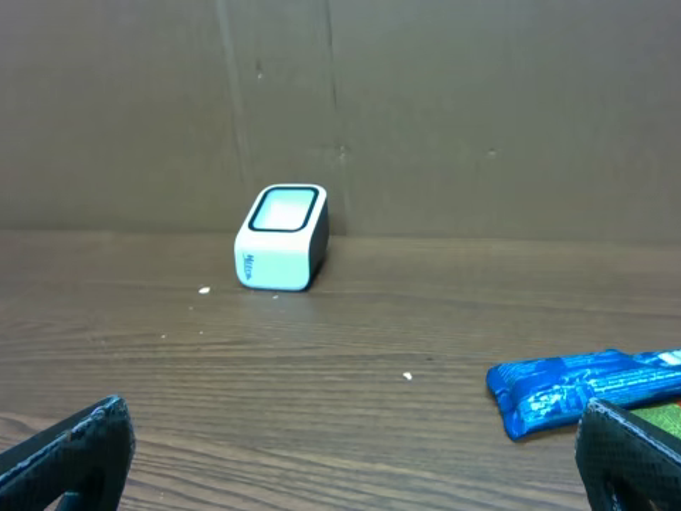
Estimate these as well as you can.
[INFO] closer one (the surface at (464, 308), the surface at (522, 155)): The surface at (464, 308).
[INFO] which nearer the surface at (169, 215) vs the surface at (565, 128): The surface at (565, 128).
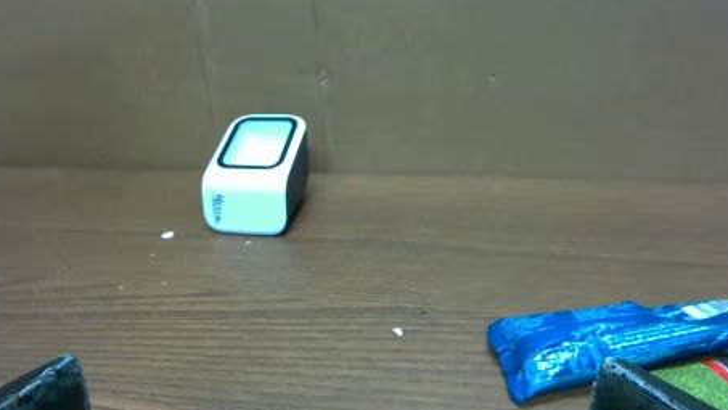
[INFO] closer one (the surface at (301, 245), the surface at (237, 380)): The surface at (237, 380).
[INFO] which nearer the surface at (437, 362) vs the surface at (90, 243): The surface at (437, 362).
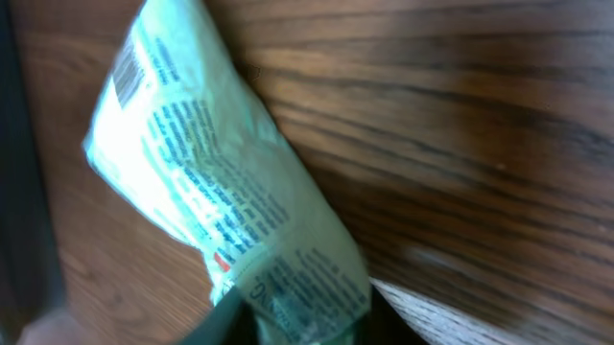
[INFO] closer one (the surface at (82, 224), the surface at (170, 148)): The surface at (170, 148).
